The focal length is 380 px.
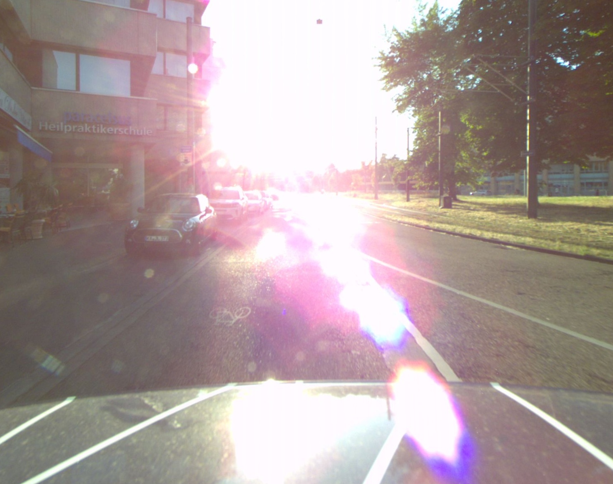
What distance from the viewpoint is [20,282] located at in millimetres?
6713

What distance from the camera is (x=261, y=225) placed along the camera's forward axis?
17.6 m

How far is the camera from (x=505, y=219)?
1785 centimetres

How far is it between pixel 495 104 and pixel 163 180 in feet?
106

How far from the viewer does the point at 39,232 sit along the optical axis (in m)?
10.7

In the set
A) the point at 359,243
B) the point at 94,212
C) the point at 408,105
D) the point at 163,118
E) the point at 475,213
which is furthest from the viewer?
the point at 408,105

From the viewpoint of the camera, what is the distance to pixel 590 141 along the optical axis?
596 inches

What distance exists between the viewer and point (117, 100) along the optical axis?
51.5ft

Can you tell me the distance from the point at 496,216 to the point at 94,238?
17.4 m

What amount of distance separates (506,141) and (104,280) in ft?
70.5

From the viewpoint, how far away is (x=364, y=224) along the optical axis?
1747 centimetres

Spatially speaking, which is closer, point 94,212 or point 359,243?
point 359,243

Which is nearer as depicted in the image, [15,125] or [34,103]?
[15,125]

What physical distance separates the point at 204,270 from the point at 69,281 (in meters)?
2.44

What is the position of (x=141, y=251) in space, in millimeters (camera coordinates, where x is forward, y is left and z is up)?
(8357, 3598, -162)

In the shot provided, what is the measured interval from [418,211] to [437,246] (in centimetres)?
1505

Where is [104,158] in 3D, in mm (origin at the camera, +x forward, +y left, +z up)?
(23016, 12528, 5247)

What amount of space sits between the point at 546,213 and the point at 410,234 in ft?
30.5

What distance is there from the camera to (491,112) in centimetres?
1967

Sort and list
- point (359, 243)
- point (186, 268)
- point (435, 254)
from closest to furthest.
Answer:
1. point (186, 268)
2. point (435, 254)
3. point (359, 243)

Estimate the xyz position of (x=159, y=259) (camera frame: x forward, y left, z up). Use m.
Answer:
(9.22, 3.52, -0.38)

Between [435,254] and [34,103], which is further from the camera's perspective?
[34,103]

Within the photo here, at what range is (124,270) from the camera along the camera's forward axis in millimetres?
8130
